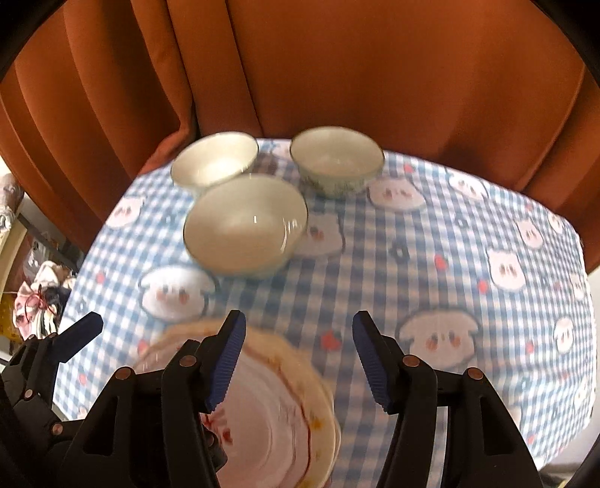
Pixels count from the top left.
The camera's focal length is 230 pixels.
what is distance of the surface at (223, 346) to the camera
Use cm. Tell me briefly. The range from the camera to the surface at (223, 346) is 8.3 cm.
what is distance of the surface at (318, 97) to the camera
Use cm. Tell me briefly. The range from the camera to the surface at (318, 97) is 31.2 cm.
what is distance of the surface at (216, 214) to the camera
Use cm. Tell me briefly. The range from the camera to the surface at (216, 214) is 24.5 cm.
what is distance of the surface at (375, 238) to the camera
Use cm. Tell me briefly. The range from the camera to the surface at (375, 238) is 28.7 cm.
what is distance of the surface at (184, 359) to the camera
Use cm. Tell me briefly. The range from the camera to the surface at (184, 359) is 7.4 cm.
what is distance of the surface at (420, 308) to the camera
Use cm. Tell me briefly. The range from the camera to the surface at (420, 308) is 23.8 cm.
